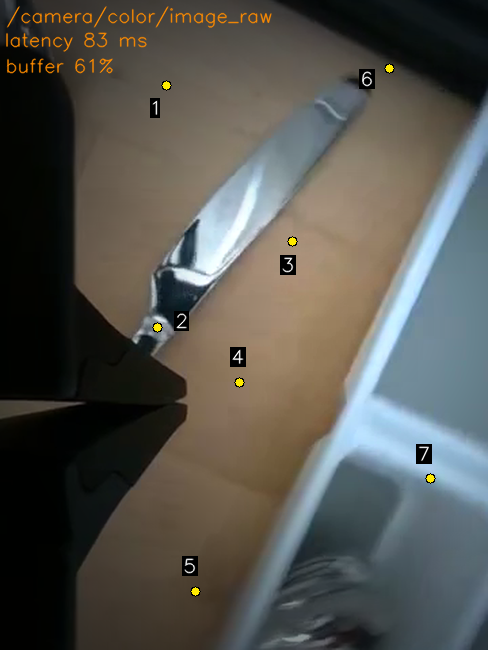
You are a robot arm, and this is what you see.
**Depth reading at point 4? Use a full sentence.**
Along the camera's viewing axis, point 4 is 6.4 in out.

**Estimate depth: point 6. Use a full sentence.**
Point 6 sits 6.5 in from the camera.

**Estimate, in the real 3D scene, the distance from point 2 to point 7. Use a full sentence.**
The straight-line distance between point 2 and point 7 is 4.0 in.

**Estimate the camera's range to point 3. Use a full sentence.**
The estimated depth of point 3 from the camera is 6.5 in.

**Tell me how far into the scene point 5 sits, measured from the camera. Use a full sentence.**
From the lens, point 5 is about 6.3 in away.

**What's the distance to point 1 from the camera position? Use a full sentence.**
The estimated depth of point 1 from the camera is 6.4 in.

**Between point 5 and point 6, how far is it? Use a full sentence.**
The distance of point 6 from point 5 is about 8.2 in.

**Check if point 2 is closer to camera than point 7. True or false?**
false

